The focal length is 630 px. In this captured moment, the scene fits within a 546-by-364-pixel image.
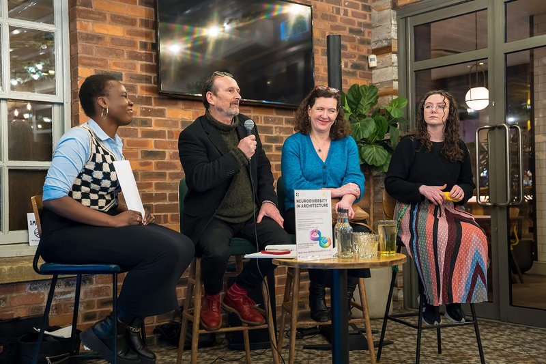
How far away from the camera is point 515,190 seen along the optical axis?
428 centimetres

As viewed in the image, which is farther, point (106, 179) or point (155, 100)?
point (155, 100)

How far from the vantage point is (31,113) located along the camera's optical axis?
3.63 m

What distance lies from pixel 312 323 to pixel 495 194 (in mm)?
2014

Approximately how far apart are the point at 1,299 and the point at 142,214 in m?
1.12

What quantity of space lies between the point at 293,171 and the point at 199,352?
3.94ft

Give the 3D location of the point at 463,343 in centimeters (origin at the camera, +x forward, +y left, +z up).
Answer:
(381, -115, -97)

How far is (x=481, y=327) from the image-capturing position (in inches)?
165

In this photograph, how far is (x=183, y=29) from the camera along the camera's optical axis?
397 centimetres

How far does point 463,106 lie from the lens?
460cm

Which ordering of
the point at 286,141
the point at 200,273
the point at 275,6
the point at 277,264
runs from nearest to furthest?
the point at 277,264 < the point at 200,273 < the point at 286,141 < the point at 275,6

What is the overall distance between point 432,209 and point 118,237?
67.5 inches

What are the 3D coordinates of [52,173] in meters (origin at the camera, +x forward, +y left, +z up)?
(2.62, 0.92, 0.03)

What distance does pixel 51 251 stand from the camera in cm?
262

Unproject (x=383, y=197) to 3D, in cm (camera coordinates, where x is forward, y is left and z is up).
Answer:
(354, -62, -9)

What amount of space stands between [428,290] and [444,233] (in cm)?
31

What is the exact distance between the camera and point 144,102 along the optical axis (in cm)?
387

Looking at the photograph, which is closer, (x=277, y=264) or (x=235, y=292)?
(x=277, y=264)

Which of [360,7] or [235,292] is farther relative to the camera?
[360,7]

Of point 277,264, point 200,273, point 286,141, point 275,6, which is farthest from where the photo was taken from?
point 275,6

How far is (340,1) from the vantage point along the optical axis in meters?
4.94

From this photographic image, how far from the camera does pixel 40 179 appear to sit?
365cm

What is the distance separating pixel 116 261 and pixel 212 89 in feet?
3.59
